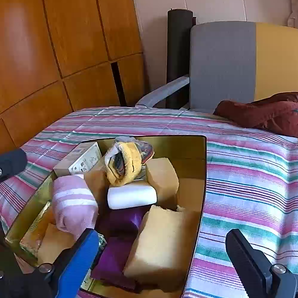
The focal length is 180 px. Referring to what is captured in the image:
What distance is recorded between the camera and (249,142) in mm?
357

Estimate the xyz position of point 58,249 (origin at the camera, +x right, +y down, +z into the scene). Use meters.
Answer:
(-0.118, 0.121, 0.188)

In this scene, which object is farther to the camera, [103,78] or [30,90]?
[103,78]

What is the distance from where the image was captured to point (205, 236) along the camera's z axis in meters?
0.204

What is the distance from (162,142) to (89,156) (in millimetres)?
145

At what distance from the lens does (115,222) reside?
8.15 inches

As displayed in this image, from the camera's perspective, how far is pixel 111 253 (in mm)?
178

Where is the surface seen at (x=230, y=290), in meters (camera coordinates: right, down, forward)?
(0.086, 0.147, 0.138)

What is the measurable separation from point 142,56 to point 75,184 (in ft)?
4.641

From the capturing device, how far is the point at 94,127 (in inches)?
23.15

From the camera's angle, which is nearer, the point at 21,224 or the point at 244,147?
the point at 21,224

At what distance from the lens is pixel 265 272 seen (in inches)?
2.12

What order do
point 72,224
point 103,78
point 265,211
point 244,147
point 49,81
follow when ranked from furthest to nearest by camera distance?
1. point 103,78
2. point 49,81
3. point 244,147
4. point 265,211
5. point 72,224

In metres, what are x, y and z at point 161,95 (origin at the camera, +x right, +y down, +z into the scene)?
(0.055, -0.249, 0.824)

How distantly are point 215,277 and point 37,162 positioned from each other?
21.09 inches

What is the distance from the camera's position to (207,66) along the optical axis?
916 mm

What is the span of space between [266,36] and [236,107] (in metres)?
0.666

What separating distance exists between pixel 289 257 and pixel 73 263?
0.767ft

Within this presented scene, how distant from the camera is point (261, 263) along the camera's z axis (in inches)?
2.36

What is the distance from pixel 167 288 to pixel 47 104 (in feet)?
3.133

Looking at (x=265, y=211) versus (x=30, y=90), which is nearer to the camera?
(x=265, y=211)

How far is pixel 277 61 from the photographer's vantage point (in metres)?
0.668

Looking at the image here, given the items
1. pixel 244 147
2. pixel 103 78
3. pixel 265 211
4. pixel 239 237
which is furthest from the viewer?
pixel 103 78
